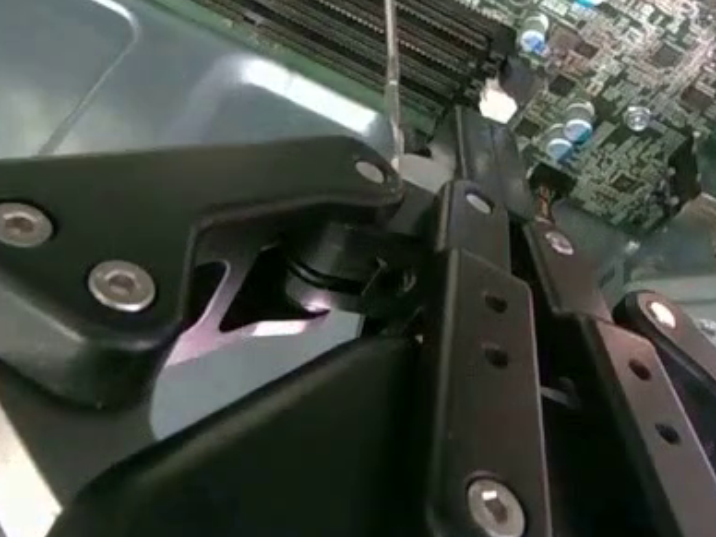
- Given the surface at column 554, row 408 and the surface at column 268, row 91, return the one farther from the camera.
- The surface at column 268, row 91.
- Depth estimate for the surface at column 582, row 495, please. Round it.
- 8 cm.
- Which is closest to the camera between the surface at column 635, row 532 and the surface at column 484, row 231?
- The surface at column 635, row 532.
